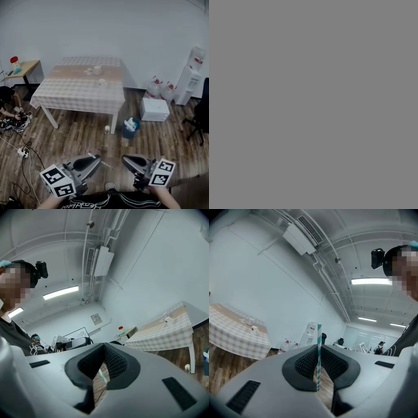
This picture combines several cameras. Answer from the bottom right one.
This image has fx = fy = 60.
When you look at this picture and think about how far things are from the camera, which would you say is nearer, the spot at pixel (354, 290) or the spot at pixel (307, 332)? The spot at pixel (307, 332)
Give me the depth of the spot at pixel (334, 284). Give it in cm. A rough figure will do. 217 cm
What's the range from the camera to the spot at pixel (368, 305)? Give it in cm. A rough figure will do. 303 cm
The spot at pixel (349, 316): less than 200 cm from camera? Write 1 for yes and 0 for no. 0
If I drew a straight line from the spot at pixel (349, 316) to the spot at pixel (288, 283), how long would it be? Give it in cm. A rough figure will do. 476 cm
